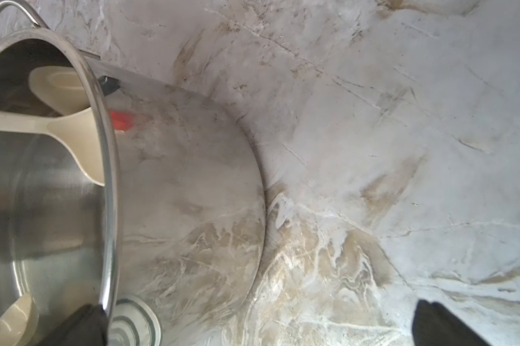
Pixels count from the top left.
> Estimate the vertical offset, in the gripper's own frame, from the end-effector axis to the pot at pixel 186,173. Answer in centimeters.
down 2.8
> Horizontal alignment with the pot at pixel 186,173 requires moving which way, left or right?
left
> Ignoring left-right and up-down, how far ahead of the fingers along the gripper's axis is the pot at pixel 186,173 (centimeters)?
11.6
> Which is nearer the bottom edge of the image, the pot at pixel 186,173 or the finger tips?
the finger tips
